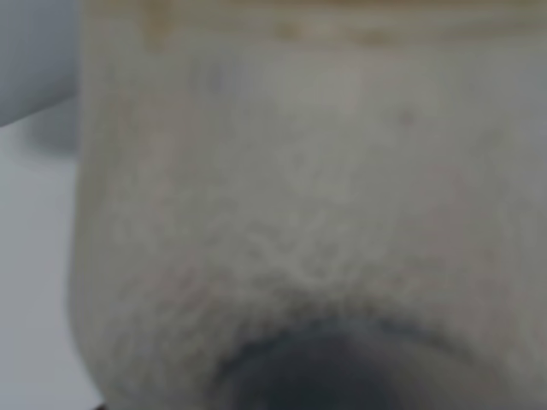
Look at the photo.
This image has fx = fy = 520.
1. The spot at pixel (20,389) or the spot at pixel (26,289): which one is farther away from the camera?
A. the spot at pixel (26,289)
B. the spot at pixel (20,389)
A. the spot at pixel (26,289)
2. Does the spot at pixel (24,354) lie beyond 40 centimetres of the camera?
A. No
B. Yes
A. No
3. How far is the spot at pixel (19,307) from me, looking through this camera?
A. 13 centimetres
B. 25 centimetres
C. 94 centimetres
D. 48 centimetres
B. 25 centimetres
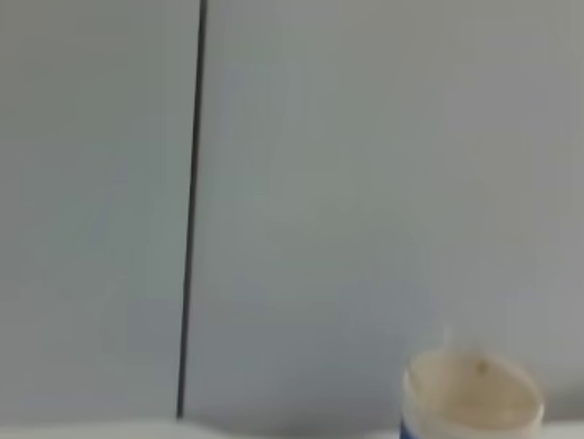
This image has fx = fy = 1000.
4. Does the spot at pixel (23,12) lie beyond 87 centimetres of the camera?
A. Yes
B. No
B. No
5. How far is the spot at pixel (451,51) from me, looking through this camera?
A. 116 centimetres
B. 545 centimetres
C. 53 centimetres
D. 251 centimetres
C. 53 centimetres
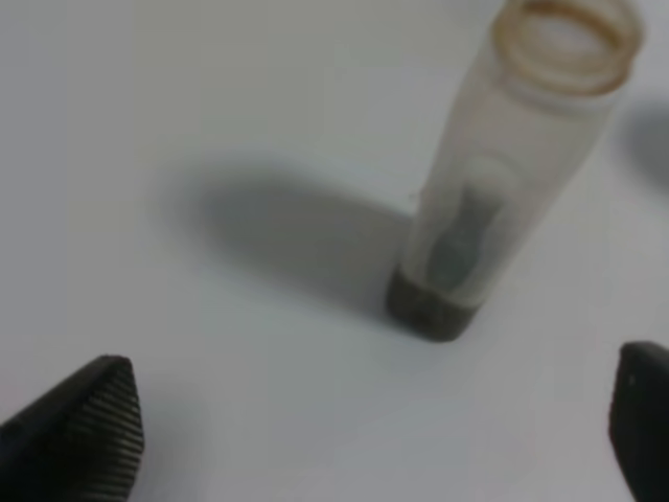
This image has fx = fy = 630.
6. Does the spot at pixel (445,70) lie beyond 30 centimetres of the camera?
A. No
B. Yes
B. Yes
7. How far is the spot at pixel (388,256) from me, looking through this camera?
A. 31 centimetres
B. 63 centimetres
C. 15 centimetres
A. 31 centimetres
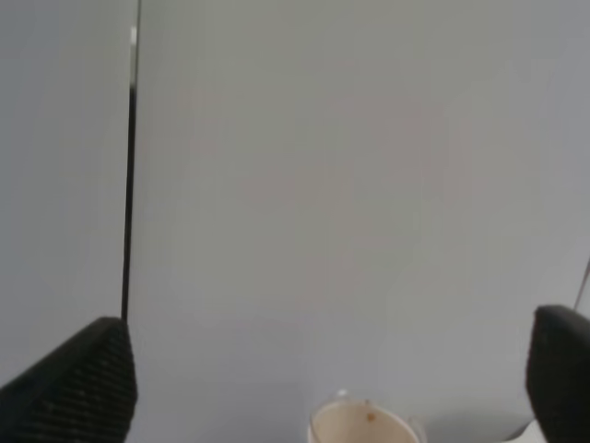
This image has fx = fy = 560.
8. Does the spot at pixel (379,395) lie beyond 100 centimetres of the camera?
A. Yes
B. No
B. No
